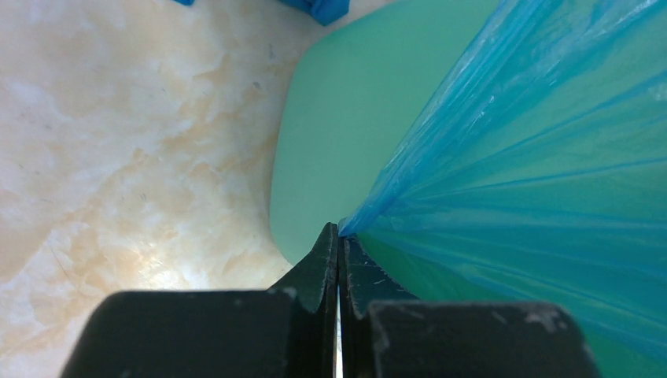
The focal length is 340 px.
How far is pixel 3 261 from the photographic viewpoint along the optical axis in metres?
0.17

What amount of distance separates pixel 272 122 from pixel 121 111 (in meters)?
0.09

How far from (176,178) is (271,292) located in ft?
0.66

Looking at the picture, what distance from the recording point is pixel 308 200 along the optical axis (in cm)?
23.4

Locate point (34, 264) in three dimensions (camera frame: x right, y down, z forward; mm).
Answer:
(-162, 40, 178)

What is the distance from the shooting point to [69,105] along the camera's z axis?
0.18 m

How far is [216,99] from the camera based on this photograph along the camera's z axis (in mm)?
220

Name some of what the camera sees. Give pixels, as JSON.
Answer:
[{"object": "bin wall", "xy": [338, 126]}]

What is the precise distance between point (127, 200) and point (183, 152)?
4.3 centimetres

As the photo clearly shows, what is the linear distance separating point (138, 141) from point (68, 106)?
3.6 cm

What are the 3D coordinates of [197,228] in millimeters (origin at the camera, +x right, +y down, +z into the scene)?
(-94, 26, 225)

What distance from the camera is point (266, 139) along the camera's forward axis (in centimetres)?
24.4

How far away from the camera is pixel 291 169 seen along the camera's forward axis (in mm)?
243

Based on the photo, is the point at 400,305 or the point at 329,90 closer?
the point at 400,305

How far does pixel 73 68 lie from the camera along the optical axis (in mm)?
176

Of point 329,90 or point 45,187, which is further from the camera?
point 329,90

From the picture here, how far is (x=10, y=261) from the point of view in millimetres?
173

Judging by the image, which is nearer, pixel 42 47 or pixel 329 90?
pixel 42 47
